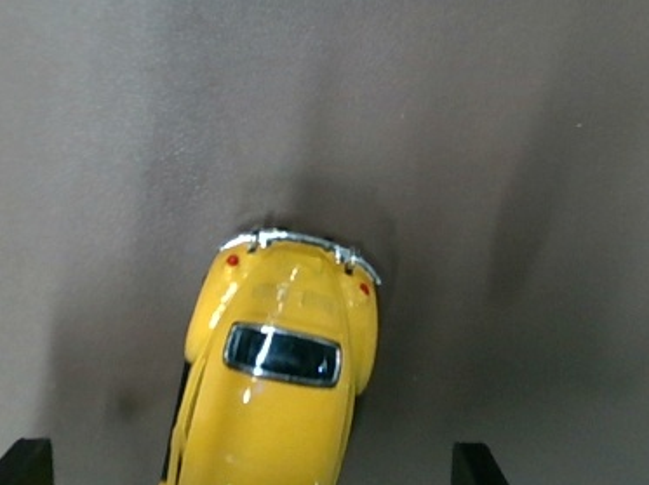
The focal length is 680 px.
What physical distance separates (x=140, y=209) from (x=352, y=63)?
64 mm

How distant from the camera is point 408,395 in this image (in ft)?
0.601

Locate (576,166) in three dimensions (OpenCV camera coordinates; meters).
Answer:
(0.063, -0.019, 0.170)

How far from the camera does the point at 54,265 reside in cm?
17.1

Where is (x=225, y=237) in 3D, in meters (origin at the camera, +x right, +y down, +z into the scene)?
(-0.025, -0.001, 0.171)

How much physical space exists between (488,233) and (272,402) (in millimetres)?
71

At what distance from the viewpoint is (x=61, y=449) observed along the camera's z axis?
18.3 cm

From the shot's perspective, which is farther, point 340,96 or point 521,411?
point 521,411

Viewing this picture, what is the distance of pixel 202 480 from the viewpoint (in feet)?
0.474

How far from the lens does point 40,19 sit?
0.157 meters

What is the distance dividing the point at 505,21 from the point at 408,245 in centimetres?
6.0

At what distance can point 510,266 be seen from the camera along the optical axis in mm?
176

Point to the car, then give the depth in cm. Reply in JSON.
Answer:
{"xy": [267, 430], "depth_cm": 14.2}

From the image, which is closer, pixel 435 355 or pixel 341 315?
pixel 341 315

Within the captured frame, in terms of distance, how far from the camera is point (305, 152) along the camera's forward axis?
0.548 feet

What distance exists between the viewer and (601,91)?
0.166m

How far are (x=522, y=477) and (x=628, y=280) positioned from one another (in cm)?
6.1
